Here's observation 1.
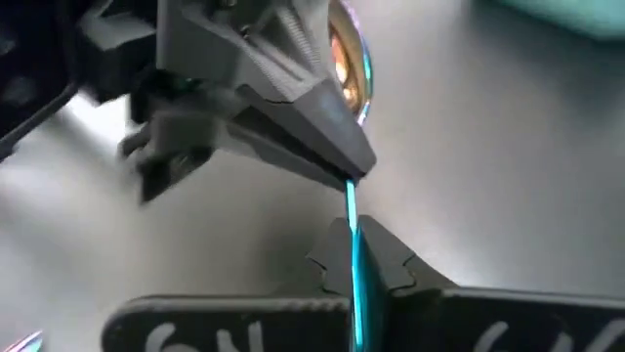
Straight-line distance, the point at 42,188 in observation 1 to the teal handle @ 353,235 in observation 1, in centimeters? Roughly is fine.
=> It comes to 30 centimeters.
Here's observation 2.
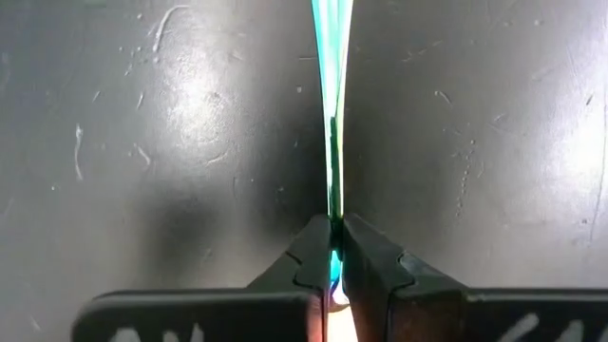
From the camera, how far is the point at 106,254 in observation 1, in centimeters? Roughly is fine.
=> About 22 centimeters.
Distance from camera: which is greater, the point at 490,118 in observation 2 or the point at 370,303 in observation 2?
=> The point at 490,118 in observation 2 is farther.
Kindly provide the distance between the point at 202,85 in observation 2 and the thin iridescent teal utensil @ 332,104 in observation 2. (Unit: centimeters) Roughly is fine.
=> 4 centimeters
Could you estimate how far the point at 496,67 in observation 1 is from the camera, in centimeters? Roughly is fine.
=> It's roughly 23 centimeters from the lens.
